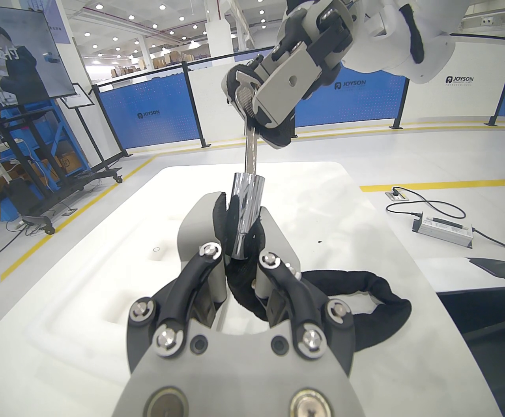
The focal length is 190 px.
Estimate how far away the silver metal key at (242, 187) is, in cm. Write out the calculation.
True span ≈ 1.9 cm
Edges: (232, 186), (262, 191)
Span in the image = √((262 - 232)² + (191 - 186)²) = 30 px
Distance = focal length × true span / span in the image = 190 × 1.9 / 30 = 12.0 cm
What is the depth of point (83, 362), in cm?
16.0
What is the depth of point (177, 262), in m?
0.265
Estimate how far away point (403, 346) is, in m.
0.180
